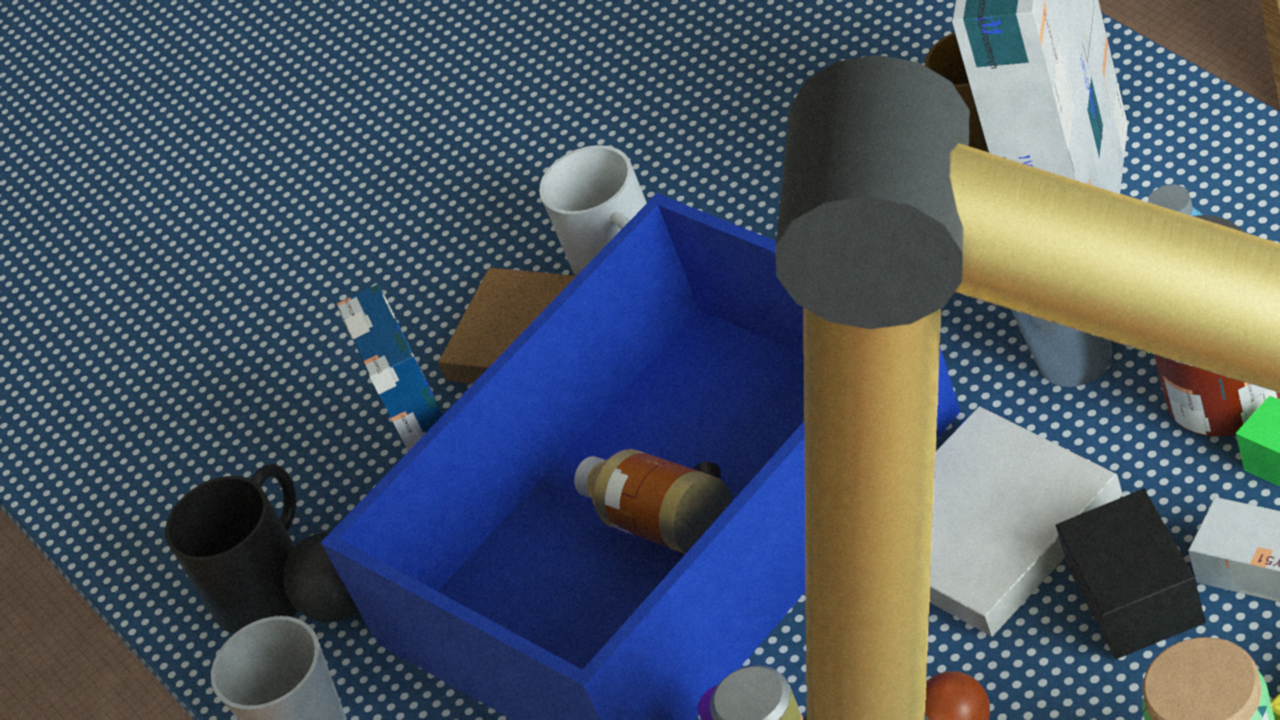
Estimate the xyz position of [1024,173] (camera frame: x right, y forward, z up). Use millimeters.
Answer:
(176, 1419, 86)

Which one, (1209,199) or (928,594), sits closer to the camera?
(928,594)

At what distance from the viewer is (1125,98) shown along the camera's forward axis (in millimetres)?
2440

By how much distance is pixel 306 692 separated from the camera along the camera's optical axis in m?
2.146

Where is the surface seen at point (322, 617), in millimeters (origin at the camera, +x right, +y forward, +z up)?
(-233, 2271, -189)

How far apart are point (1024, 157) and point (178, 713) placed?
5.421 feet

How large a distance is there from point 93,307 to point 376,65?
336 mm

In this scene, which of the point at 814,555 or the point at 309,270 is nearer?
the point at 814,555

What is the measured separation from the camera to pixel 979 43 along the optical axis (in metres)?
2.122

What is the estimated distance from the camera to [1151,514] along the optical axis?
2087 millimetres

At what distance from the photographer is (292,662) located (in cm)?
221.3

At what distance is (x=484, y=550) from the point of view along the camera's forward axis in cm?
230.4

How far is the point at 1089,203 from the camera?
1413 millimetres

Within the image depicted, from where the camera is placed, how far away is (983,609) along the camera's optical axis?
6.911 feet

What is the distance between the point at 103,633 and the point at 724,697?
1.817 m

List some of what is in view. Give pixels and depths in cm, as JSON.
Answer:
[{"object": "box", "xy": [390, 364], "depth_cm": 223.2}]

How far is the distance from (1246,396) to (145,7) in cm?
121.3

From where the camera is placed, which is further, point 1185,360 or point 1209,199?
point 1209,199
